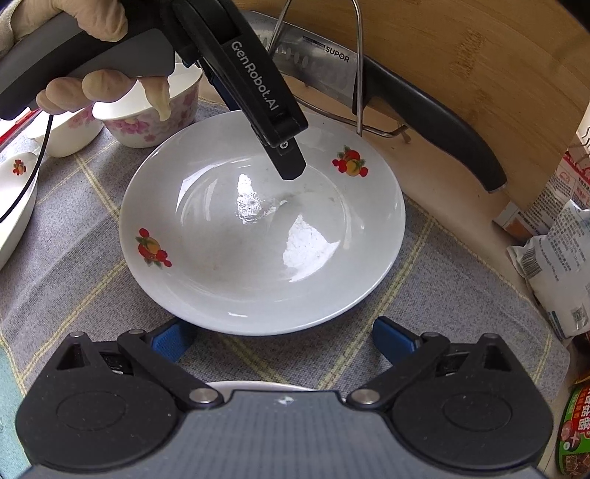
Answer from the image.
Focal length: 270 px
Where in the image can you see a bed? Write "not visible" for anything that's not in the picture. not visible
Report the depth value at the grey checked cloth at [92, 258]. Answer in cm. Use a full sentence. Write "not visible" for anything that's not in the picture. The distance from the camera to the grey checked cloth at [92, 258] is 17.0 cm.
From the camera, how far is the white plate at [261, 221], in cm? Use a full sentence. Write "not visible" for anything that's not in the picture. The depth at the white plate at [261, 221] is 18.7 cm.
